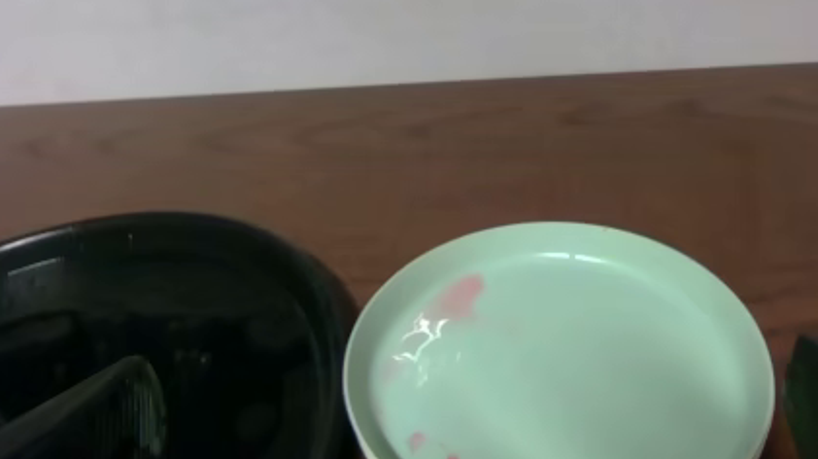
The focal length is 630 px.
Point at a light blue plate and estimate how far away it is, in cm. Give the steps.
Location: (562, 384)
Edge pixels: (344, 371), (772, 371)
Size in pixels = 772 − 344 = 428 px
Physical size ≈ 18.4 cm
Distance = focal length × physical size ÷ size in pixels = 630 × 18.4 ÷ 428 = 27.1 cm
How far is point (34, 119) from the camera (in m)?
0.677
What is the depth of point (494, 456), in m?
0.263
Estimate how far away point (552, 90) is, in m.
0.583
